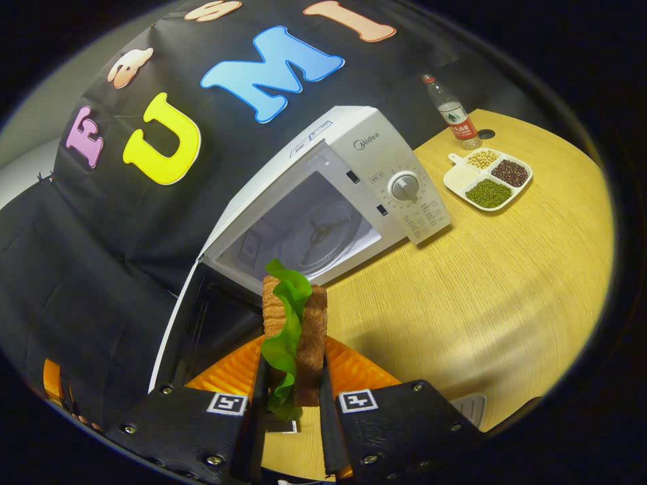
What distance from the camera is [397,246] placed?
1.221 ft

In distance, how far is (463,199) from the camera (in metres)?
0.33

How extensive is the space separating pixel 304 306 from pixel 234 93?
2.080ft

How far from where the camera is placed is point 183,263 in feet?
2.50

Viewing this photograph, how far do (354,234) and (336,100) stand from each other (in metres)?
0.42

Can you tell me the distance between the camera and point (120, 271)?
0.77 metres

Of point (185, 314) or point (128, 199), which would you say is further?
point (128, 199)

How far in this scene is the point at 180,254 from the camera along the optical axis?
73.4cm

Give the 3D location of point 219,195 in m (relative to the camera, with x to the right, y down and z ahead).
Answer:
(-0.326, -0.175, 0.612)

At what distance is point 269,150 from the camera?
0.55m

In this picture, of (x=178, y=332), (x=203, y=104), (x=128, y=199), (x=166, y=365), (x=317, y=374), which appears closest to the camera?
(x=317, y=374)

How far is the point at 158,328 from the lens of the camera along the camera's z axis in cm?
78.4

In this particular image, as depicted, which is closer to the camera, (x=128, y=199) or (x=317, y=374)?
(x=317, y=374)

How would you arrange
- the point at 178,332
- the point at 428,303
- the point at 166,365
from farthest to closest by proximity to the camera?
the point at 428,303
the point at 178,332
the point at 166,365

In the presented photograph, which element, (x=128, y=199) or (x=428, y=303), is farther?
(x=128, y=199)

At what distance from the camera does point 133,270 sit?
0.78 m

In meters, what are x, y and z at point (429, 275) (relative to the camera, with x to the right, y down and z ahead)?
(0.159, 0.054, 0.290)

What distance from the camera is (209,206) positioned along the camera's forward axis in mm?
632

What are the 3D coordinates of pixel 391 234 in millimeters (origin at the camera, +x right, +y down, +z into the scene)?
(117, -16, 358)

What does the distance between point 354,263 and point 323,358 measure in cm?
29.4

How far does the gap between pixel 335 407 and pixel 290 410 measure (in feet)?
0.14

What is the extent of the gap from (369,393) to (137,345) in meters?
1.18

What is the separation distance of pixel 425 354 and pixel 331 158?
12.05 inches
